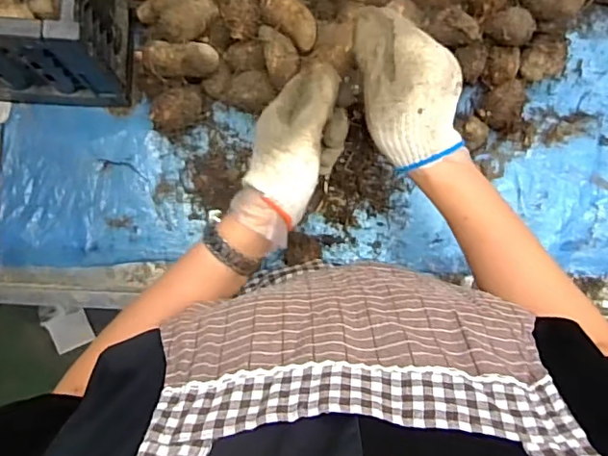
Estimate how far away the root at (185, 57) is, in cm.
60.7
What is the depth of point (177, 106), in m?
0.622
